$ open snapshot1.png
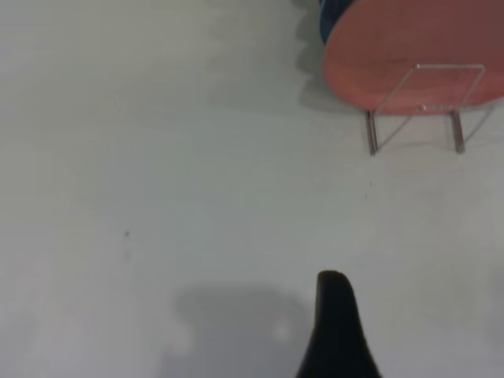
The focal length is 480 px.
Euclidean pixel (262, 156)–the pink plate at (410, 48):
168 mm
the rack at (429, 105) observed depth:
482 mm
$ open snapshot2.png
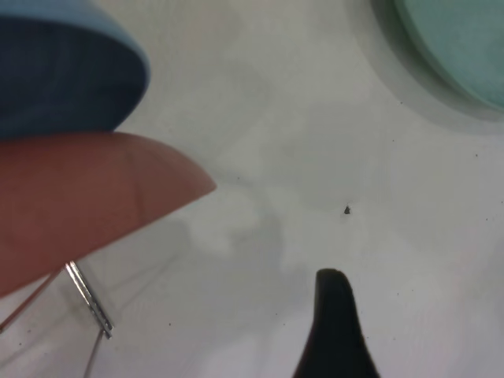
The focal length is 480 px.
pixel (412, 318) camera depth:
307 mm
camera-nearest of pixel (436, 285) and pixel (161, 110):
pixel (161, 110)
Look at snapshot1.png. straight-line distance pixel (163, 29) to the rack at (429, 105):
289 mm
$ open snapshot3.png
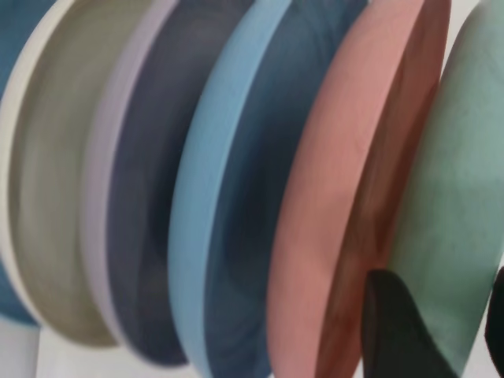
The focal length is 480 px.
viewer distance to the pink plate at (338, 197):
123 mm
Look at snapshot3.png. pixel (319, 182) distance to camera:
126 mm
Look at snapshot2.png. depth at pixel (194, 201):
266 mm
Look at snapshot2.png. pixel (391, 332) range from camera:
302 mm
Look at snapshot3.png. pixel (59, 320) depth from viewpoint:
208 mm
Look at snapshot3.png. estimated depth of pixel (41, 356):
404 mm
